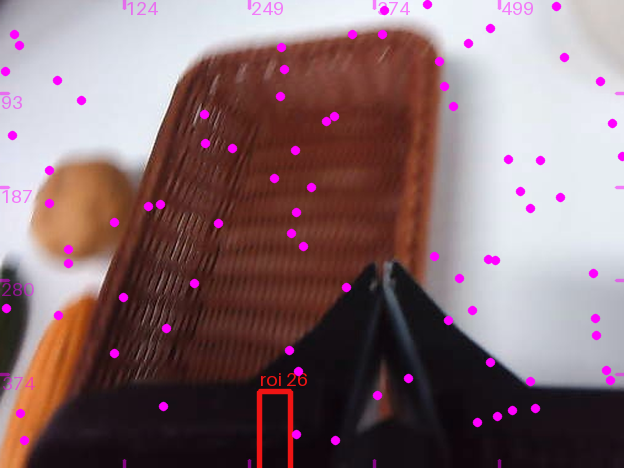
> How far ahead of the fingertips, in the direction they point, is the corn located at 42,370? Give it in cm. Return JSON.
{"estimate_cm": 14.9}
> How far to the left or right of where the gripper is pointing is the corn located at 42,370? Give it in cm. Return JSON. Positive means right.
{"right_cm": -19.4}
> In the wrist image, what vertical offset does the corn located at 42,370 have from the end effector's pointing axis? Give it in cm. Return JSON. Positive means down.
{"down_cm": 14.7}
